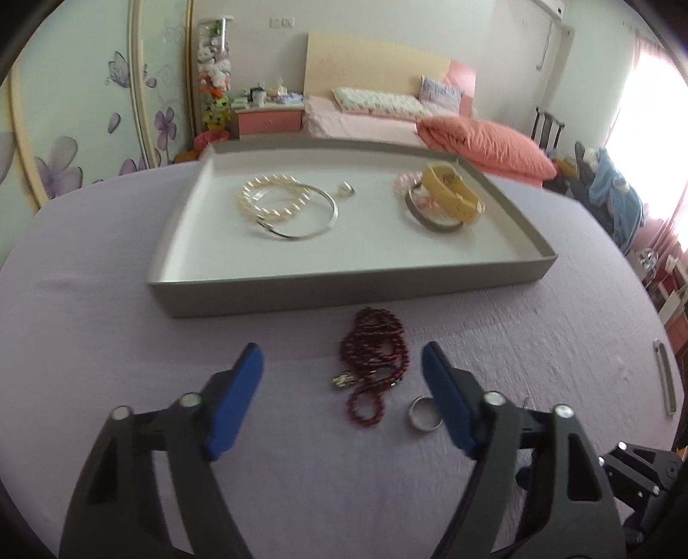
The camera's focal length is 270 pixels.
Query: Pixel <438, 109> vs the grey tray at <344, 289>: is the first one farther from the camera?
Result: Yes.
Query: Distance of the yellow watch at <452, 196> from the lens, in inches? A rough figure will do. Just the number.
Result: 9
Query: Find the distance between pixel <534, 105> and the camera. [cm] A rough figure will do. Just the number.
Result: 189
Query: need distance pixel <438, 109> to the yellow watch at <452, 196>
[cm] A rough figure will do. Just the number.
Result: 202
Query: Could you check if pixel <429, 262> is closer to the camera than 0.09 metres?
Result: No.
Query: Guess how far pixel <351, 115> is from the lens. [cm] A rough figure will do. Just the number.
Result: 143
